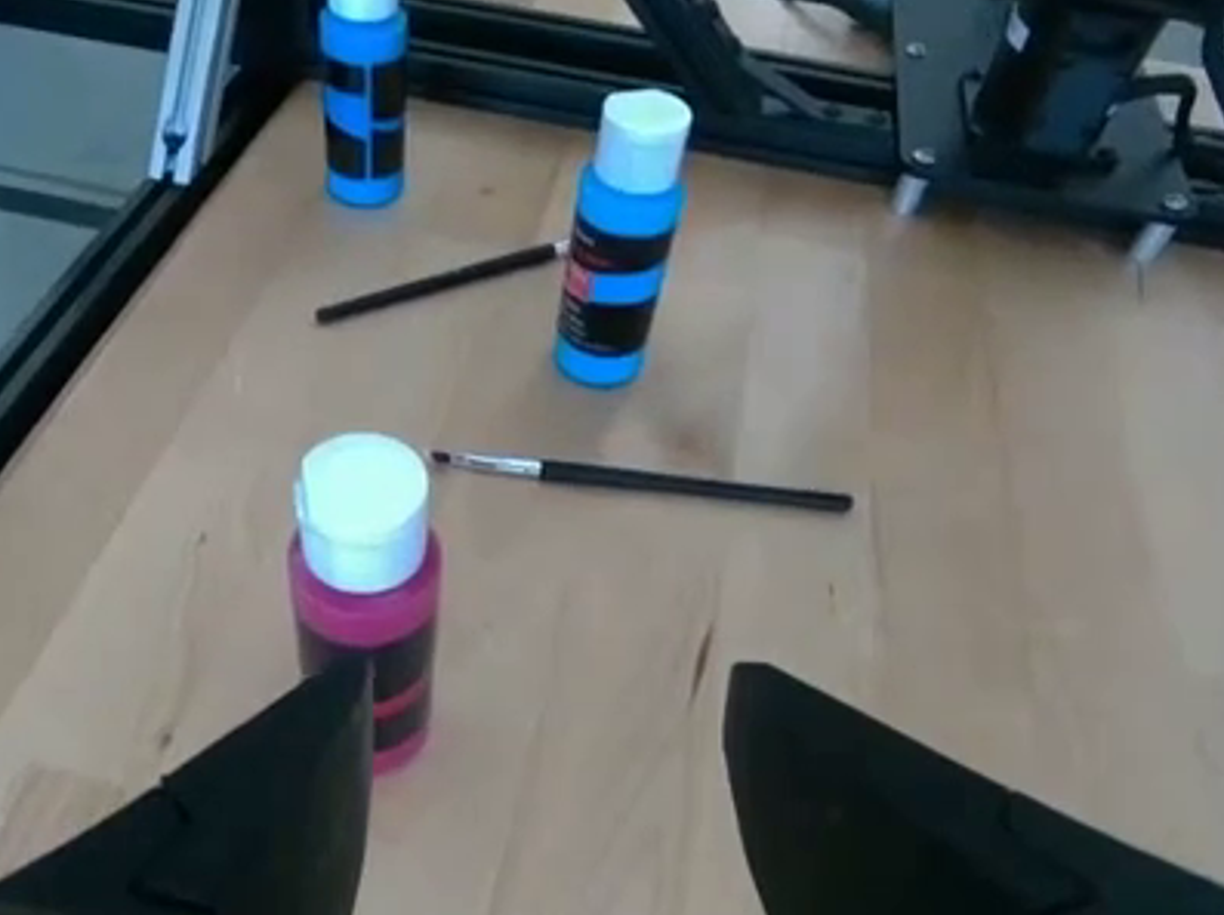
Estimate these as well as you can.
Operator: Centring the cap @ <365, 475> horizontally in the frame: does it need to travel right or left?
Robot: right
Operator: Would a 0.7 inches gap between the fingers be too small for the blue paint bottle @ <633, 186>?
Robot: yep
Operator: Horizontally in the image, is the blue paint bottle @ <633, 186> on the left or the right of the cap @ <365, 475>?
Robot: right
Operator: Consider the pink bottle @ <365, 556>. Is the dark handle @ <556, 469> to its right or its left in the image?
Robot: right
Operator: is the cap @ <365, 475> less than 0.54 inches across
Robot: nope
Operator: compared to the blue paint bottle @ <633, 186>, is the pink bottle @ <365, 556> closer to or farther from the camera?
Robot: closer
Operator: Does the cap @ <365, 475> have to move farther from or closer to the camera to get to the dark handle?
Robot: farther
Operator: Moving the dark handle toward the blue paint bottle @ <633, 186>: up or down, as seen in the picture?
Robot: up
